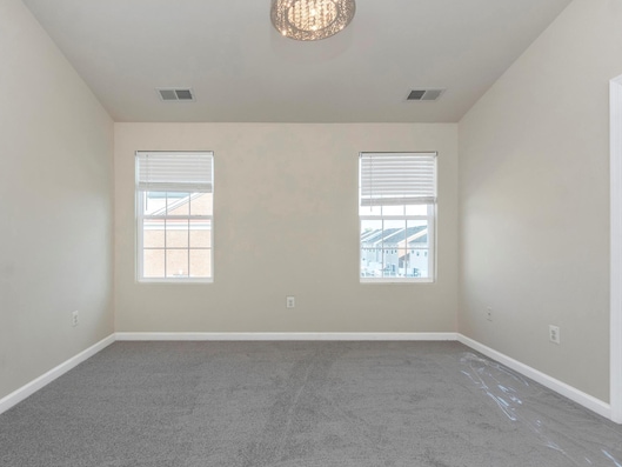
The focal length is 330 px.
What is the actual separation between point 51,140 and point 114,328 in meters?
2.17

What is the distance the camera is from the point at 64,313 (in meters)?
2.77

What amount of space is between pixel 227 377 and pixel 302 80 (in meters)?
2.83

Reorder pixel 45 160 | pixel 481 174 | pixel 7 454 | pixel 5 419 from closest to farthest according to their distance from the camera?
pixel 7 454 → pixel 5 419 → pixel 45 160 → pixel 481 174

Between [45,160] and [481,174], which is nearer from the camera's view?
[45,160]

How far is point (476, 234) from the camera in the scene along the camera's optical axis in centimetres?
374

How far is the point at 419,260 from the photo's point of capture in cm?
414

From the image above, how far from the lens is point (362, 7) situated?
2.65m

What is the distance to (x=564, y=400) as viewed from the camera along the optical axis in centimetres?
250

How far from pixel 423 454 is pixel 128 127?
4.19 meters

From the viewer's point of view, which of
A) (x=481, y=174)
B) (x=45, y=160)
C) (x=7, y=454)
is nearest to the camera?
(x=7, y=454)

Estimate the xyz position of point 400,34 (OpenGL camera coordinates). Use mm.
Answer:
(724, 1640, -2891)

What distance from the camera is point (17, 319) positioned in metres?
2.22

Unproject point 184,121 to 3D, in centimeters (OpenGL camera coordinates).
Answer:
(-150, 130, -384)

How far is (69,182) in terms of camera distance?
114 inches

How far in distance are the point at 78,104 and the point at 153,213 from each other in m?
1.34

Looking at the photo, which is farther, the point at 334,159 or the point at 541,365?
the point at 334,159

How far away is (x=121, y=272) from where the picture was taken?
3723mm

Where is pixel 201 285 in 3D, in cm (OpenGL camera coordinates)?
(-130, -61, -382)

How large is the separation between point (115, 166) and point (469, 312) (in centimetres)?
437

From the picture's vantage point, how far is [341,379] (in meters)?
2.77

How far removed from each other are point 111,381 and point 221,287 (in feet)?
4.95
